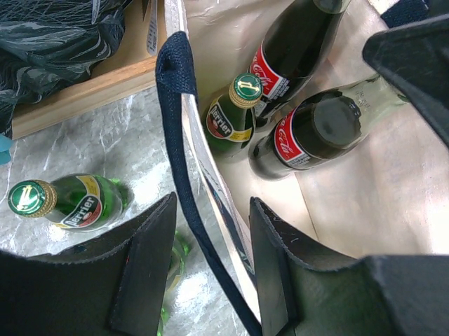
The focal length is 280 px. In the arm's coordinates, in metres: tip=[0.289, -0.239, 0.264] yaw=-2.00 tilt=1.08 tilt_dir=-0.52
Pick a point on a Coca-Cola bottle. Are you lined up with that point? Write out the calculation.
Coca-Cola bottle: pixel (297, 43)
Spot straight below the gripper: (191, 214)
Offset right in the image ≈ 0.072 m
Offset up in the image ≈ 0.133 m
Image right, in the arm's axes = (cos(yaw), sin(yaw)) = (cos(-2.00), sin(-2.00)) = (-0.416, -0.909)
Image up, in the arm's axes = (-sin(yaw), cos(yaw)) = (0.909, -0.416)
Move = offset right × image right + offset up × image up = 0.072 × (-0.416, -0.909) + 0.133 × (0.909, -0.416) = (0.091, -0.121) m
Target = tip + move = (0.289, -0.239) + (0.091, -0.121) = (0.380, -0.360) m
Distance to move = √(0.091² + (-0.121)²) = 0.151 m
Lined up (within 0.02 m)? 0.151 ≥ 0.02, so no
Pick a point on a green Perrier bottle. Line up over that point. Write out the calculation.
Green Perrier bottle: pixel (229, 119)
Spot straight below the gripper: (191, 214)
Offset right in the image ≈ 0.029 m
Offset up in the image ≈ 0.090 m
Image right, in the arm's axes = (cos(yaw), sin(yaw)) = (cos(-2.00), sin(-2.00)) = (-0.416, -0.909)
Image up, in the arm's axes = (-sin(yaw), cos(yaw)) = (0.909, -0.416)
Move = offset right × image right + offset up × image up = 0.029 × (-0.416, -0.909) + 0.090 × (0.909, -0.416) = (0.070, -0.064) m
Target = tip + move = (0.289, -0.239) + (0.070, -0.064) = (0.359, -0.303) m
Distance to move = √(0.070² + (-0.064)²) = 0.095 m
Lined up to begin with (within 0.02 m)? 0.095 ≥ 0.02, so no
